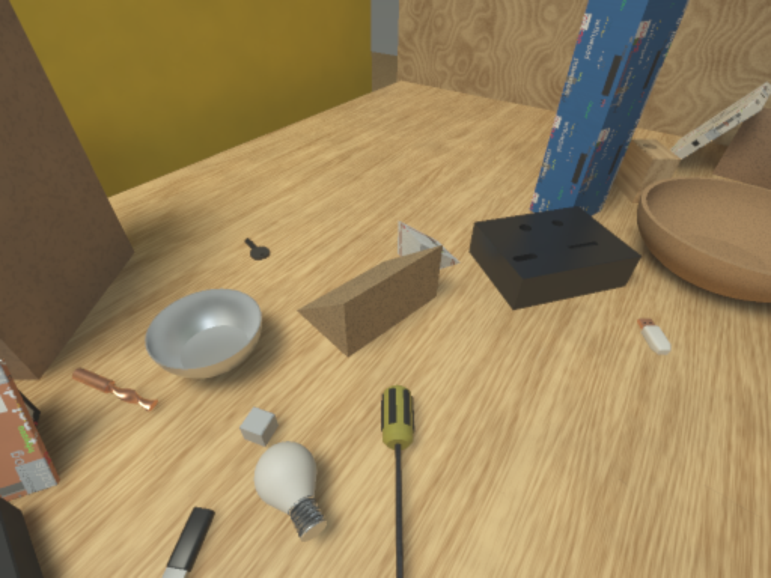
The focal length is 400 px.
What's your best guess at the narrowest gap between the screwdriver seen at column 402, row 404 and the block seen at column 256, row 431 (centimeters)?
7 centimetres.
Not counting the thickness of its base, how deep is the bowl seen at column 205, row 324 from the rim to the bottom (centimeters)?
3 centimetres.
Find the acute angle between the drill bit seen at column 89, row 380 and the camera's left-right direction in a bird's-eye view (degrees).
22 degrees.
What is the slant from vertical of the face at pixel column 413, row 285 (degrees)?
0 degrees.
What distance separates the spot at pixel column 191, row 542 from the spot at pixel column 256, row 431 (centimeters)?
7 centimetres.
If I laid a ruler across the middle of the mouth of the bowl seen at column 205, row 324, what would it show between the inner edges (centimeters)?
8 centimetres.
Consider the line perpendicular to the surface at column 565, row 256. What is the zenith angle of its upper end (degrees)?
2 degrees.
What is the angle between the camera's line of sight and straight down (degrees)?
48 degrees.
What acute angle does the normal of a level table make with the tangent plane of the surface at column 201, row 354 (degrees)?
90 degrees.
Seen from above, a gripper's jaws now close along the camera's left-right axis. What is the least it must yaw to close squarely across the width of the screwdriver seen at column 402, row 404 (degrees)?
0 degrees.
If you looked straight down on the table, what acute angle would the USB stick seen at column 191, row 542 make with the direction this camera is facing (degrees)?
7 degrees.
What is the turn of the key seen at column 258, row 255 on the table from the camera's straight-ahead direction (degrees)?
40 degrees.
